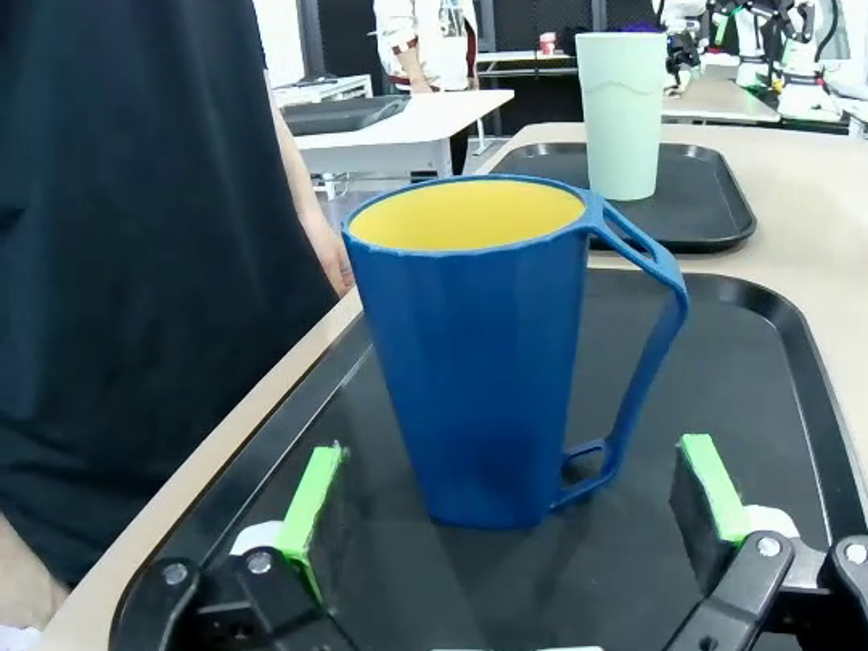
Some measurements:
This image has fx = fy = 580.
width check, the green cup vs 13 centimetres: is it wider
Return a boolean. False
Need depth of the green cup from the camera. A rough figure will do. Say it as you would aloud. Forty-nine centimetres.
